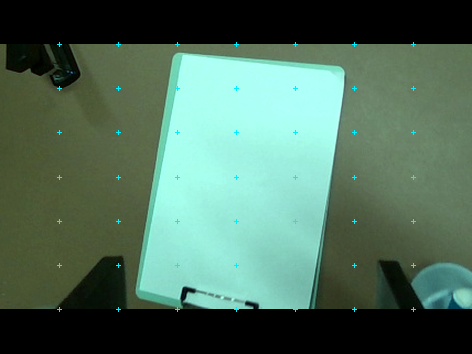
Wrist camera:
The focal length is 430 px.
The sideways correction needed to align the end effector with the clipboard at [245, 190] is three centimetres left.
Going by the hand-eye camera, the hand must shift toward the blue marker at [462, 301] down.
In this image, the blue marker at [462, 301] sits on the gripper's right.
